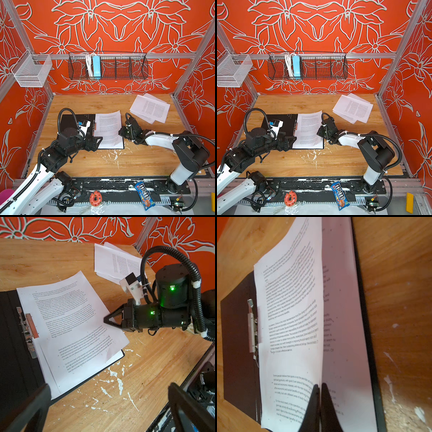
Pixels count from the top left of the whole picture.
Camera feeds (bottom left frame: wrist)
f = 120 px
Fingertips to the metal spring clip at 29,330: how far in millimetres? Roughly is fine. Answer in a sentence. The straight-line distance between the gripper tips and the metal spring clip at 29,330 is 295 millimeters.
